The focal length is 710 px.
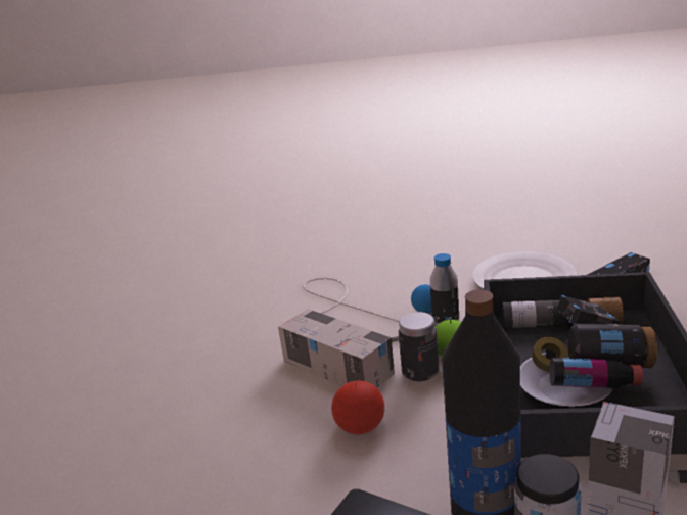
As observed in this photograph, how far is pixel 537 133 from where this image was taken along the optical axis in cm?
239.2

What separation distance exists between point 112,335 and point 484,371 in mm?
903

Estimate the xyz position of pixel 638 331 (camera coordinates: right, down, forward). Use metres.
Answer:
(0.450, 0.113, 1.054)

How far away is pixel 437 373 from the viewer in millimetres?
1163

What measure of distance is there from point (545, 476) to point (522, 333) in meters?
0.482

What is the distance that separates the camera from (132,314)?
1497 mm

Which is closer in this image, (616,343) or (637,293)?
(616,343)

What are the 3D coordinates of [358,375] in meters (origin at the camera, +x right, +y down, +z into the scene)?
(0.024, 0.189, 1.132)

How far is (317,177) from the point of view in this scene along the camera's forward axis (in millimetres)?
2202

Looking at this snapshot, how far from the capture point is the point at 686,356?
1046mm

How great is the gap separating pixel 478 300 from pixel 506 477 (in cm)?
22.4

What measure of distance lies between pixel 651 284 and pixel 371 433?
22.35 inches

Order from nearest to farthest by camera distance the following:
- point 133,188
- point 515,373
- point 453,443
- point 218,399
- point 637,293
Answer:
point 515,373
point 453,443
point 218,399
point 637,293
point 133,188

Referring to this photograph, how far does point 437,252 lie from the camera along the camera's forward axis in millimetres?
1605

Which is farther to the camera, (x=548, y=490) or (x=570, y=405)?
(x=570, y=405)

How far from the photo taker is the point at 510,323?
124.8 centimetres

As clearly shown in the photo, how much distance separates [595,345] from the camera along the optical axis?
1.051 metres
